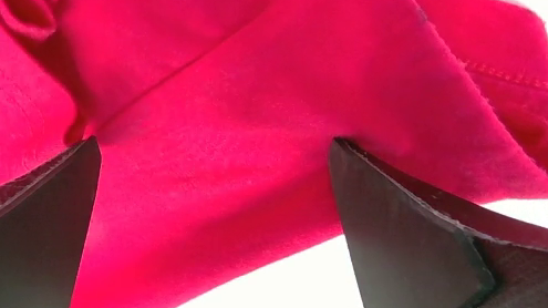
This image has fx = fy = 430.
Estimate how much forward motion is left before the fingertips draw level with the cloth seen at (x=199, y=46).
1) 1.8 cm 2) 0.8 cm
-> 1
